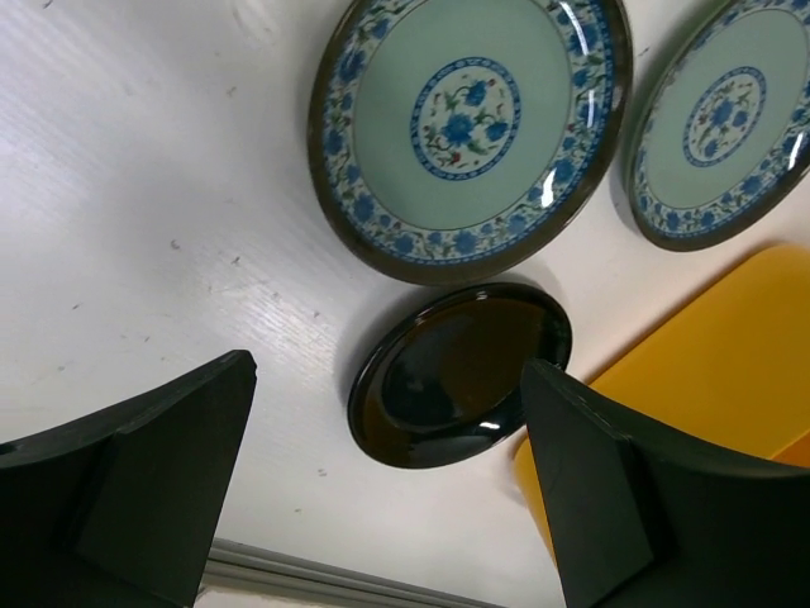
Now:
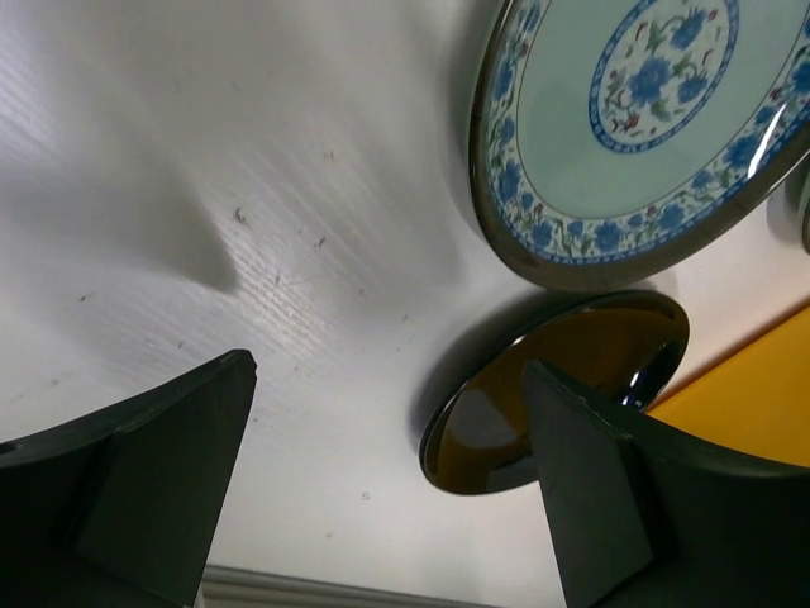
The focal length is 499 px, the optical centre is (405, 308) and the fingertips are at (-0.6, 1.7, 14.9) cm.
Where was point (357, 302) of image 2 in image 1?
[275, 303]
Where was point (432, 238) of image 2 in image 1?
[321, 252]
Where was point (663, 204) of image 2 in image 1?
[508, 215]
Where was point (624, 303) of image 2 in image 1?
[500, 294]
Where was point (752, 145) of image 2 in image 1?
[566, 165]
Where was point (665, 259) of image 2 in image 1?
[515, 256]
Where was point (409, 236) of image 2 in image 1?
[302, 251]
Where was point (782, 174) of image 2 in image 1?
[592, 187]
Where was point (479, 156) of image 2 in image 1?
[326, 193]
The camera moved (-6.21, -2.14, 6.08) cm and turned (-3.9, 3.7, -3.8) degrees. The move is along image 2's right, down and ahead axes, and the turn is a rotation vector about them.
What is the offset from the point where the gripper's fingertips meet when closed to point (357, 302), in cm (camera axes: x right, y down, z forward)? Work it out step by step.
Match in image 1: (275, 303)
Lens distortion: small
Corrected for the turn = (275, 303) rotated by (3.9, -3.7, 3.8) degrees = (241, 259)
Shift in x = 241 - 357 = -116 px
Pixels from centre = 241 - 405 = -164 px
Depth = (focal length · move right - pixels from centre · move ahead) / shift = (499 · (-6.21) - (-164) · 6.08) / (-116) = (-3098.79 - (-997.12)) / (-116) = -2101.67 / (-116) = 18.1 cm
Right of the camera = (x - centre x) · depth / focal length = (357 - 405) · 18.1 / 499 = -1.7 cm
Down from the camera = (y - centre y) · depth / focal length = (302 - 308) · 18.1 / 499 = -0.2 cm
From the fingertips = (right, down, depth) - fingertips = (-1.7, -0.2, 18.1) - (-0.6, 1.7, 14.9) = (-1.1, -1.9, 3.2) cm
Would closing now pinch that exact spot? no
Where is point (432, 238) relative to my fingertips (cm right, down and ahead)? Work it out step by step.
Match in image 1: (321, 252)
Lens distortion: small
Corrected for the turn = (321, 252) rotated by (3.9, -3.7, 3.8) degrees = (292, 210)
Shift in x = 292 - 432 = -140 px
Pixels from centre = 292 - 405 = -113 px
Depth = (focal length · move right - pixels from centre · move ahead) / shift = (499 · (-6.21) - (-113) · 6.08) / (-140) = (-3098.79 - (-687.04)) / (-140) = -2411.75 / (-140) = 17.2 cm
Right of the camera = (x - centre x) · depth / focal length = (432 - 405) · 17.2 / 499 = 0.9 cm
Down from the camera = (y - centre y) · depth / focal length = (238 - 308) · 17.2 / 499 = -2.4 cm
From the fingertips = (right, down, depth) - fingertips = (0.9, -2.4, 17.2) - (-0.6, 1.7, 14.9) = (1.5, -4.1, 2.3) cm
Would closing now pinch that exact spot? no
